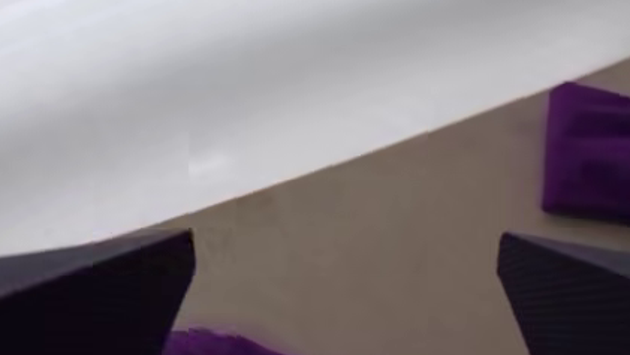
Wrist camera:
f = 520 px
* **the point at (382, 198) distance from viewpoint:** 497 millimetres.
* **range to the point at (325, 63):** 538 millimetres.
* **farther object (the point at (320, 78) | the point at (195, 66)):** The point at (320, 78).
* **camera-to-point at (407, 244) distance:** 464 millimetres.
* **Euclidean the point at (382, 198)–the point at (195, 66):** 220 millimetres.
